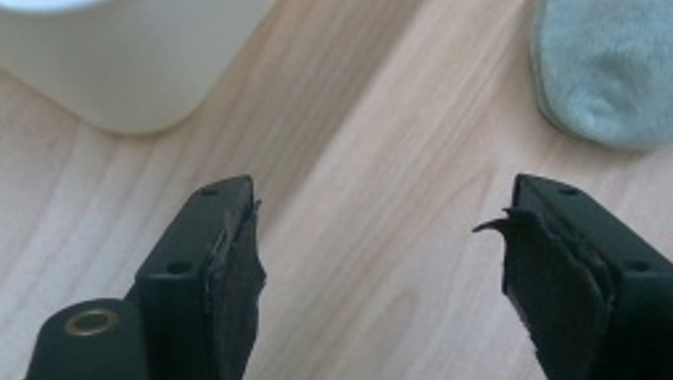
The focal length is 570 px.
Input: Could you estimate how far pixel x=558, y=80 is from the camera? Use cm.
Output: 18.0 centimeters
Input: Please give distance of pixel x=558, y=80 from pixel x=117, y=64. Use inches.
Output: 5.0 inches
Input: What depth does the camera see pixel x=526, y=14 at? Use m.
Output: 0.207 meters
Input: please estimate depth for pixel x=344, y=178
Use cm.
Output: 18.4 centimeters
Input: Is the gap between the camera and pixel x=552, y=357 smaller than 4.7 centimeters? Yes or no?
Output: no
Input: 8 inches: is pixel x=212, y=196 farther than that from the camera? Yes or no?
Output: no
